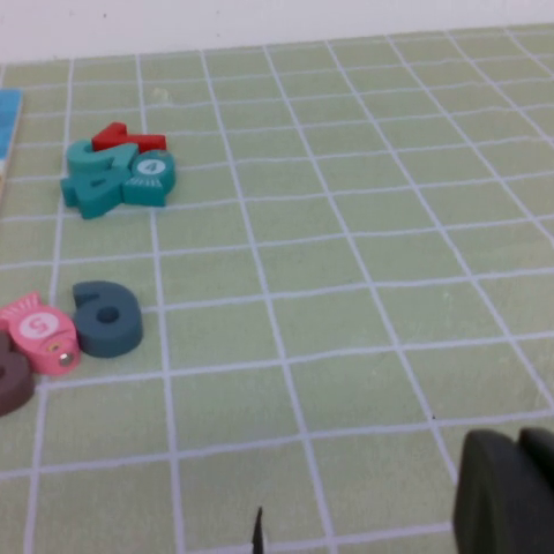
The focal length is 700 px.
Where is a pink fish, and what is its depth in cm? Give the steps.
Pixel: (42, 331)
Edges: (21, 351), (62, 312)
Size in pixels = sqrt((62 - 21)^2 + (351 - 312)^2) = 57 px
Actual size: about 2.5 cm
Distance from the camera = focal length * actual size / size in pixels = 700 * 2.5 / 57 = 30.7 cm
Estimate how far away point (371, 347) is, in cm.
31.3
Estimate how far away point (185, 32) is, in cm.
57.0
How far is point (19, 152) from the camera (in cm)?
44.0
